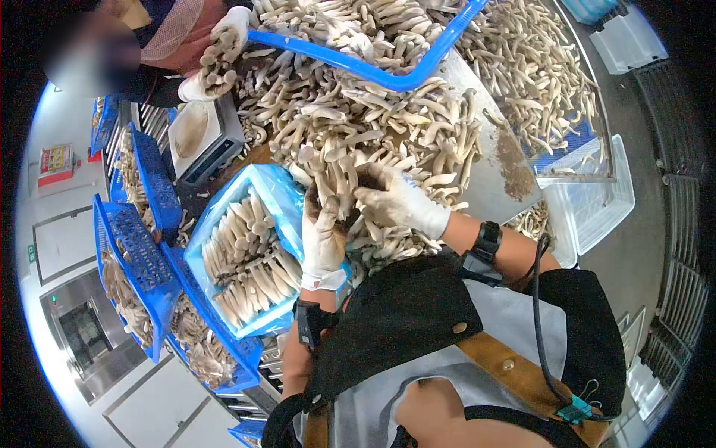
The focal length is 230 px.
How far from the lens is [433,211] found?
0.307m

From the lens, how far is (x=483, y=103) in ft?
1.427

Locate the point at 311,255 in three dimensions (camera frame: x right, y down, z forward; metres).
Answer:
(-0.083, 0.037, 0.343)

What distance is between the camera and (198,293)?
0.530 metres

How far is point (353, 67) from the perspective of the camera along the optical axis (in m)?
0.313

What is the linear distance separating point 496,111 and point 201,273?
2.928 feet

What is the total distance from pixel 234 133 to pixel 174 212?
0.450 meters

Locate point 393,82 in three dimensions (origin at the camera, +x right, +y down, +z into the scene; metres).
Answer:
(0.046, -0.246, 0.320)

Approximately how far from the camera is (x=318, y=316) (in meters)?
0.319

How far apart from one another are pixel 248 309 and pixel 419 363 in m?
0.476

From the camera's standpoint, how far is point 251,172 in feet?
1.364

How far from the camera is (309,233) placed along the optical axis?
1.137 feet

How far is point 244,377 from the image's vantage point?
23.01 inches

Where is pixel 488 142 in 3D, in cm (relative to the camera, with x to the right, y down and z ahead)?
(28.7, -20.8, 45.4)

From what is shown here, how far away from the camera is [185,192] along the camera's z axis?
2.108 feet
